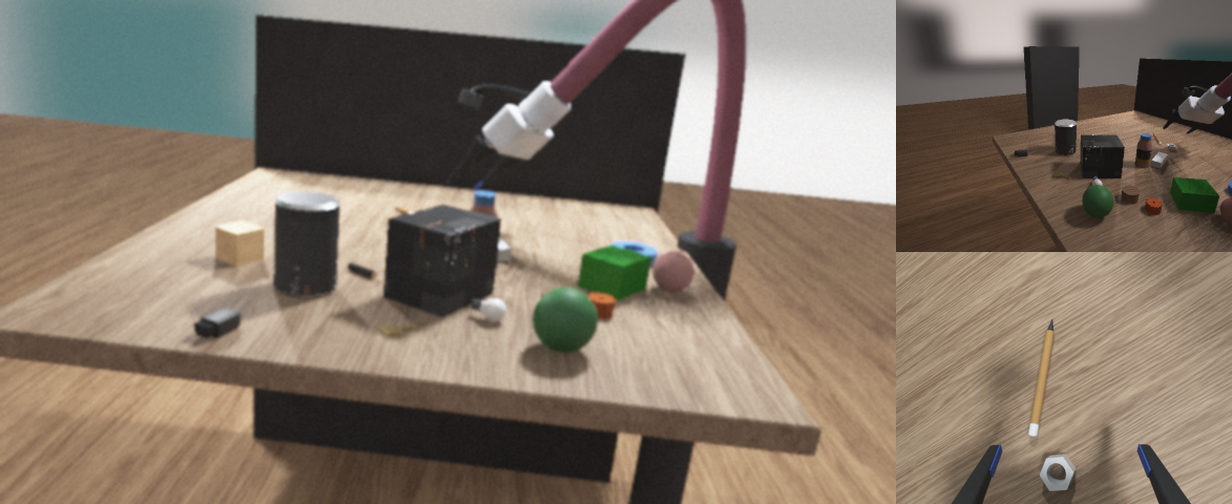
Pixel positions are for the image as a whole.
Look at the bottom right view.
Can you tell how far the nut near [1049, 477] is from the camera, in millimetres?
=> 171 millimeters
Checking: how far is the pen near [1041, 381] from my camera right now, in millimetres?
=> 189 millimeters
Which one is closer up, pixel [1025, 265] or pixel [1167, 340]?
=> Pixel [1167, 340]
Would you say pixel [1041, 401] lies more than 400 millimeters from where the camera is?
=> No
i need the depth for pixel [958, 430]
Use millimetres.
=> 208 millimeters
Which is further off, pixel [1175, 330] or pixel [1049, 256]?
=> Pixel [1049, 256]
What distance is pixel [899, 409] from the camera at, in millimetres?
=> 230 millimeters
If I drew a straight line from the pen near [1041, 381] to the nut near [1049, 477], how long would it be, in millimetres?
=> 85 millimeters
